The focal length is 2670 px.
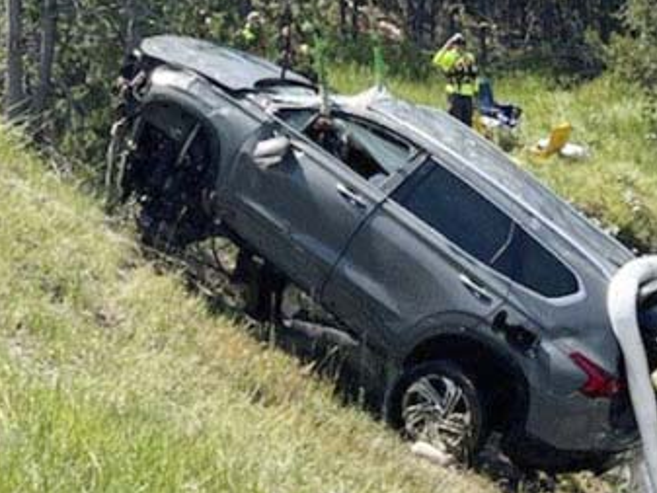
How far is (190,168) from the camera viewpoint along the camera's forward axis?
57.2 ft

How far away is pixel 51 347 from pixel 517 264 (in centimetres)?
379

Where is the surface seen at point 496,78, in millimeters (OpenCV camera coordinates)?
(3494, -3495, 55491)

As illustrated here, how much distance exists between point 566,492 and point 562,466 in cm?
252

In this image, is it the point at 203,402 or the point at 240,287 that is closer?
the point at 203,402

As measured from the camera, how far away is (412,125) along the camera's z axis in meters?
16.4

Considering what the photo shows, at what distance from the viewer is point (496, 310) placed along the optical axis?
14529 mm

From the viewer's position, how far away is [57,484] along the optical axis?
26.1ft

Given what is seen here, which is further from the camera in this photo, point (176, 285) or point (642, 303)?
point (176, 285)

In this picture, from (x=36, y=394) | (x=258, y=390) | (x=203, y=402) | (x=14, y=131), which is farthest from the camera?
(x=14, y=131)

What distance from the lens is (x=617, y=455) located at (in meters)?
14.5

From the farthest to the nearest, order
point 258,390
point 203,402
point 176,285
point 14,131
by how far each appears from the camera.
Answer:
point 14,131
point 176,285
point 258,390
point 203,402

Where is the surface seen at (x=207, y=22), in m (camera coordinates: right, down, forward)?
(-1.22, -2.26, 26.89)

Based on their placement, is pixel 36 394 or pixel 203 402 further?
pixel 203 402

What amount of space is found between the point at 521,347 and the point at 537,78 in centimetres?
4194

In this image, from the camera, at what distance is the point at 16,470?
7980mm

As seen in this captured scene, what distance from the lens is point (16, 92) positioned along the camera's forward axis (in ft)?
72.5

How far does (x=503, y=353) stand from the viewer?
14430mm

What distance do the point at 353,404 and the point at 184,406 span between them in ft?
13.8

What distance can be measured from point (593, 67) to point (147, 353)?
49.5 m

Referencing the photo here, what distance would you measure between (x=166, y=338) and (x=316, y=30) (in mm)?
4657

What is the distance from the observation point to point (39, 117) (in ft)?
74.3

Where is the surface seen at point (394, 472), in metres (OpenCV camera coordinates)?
(0.31, 1.07, 12.61)
